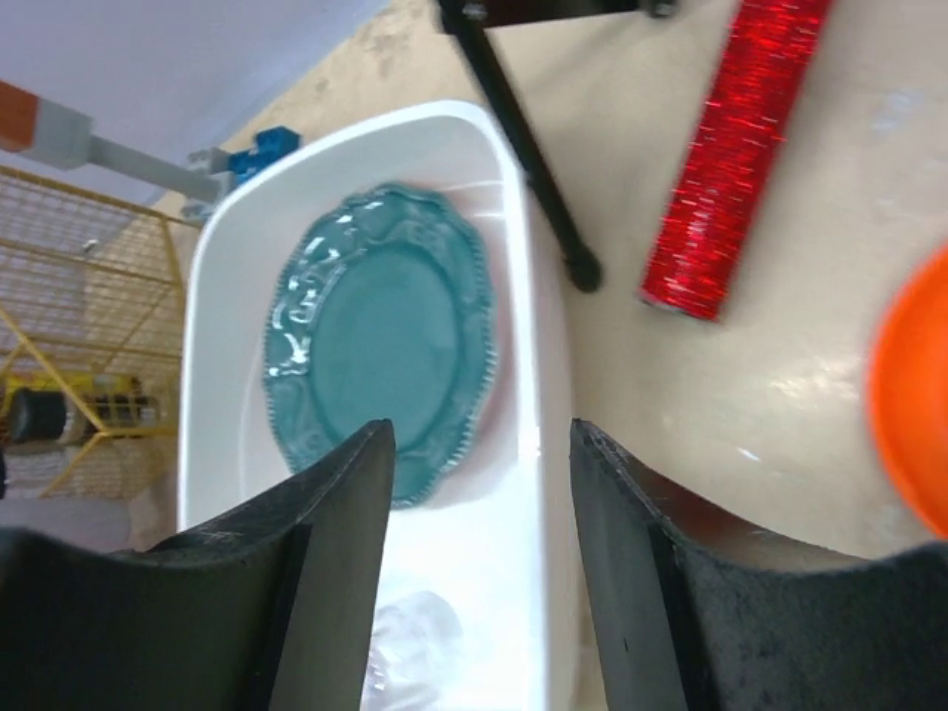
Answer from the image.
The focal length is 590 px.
Weighing the teal plate @ x=379, y=329 against the orange plate @ x=910, y=359, the one closer to the hand is the orange plate.
The gap from the gripper tips to the white tub @ x=492, y=544 is around 21 centimeters.
